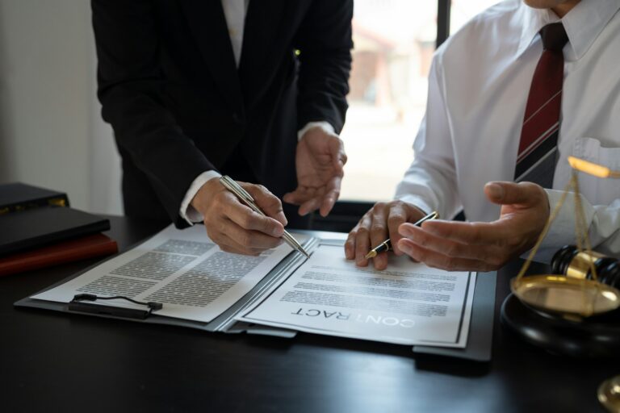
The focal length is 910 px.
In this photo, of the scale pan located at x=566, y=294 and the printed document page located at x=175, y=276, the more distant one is the printed document page.
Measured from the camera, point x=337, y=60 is 1.310 m away.
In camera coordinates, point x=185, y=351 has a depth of 0.792 m.
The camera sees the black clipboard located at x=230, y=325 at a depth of 0.824 m.
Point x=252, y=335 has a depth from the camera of 0.813 m.
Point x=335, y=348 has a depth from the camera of 0.787 m.
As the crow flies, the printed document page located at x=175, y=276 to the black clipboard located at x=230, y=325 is 0.144 m.
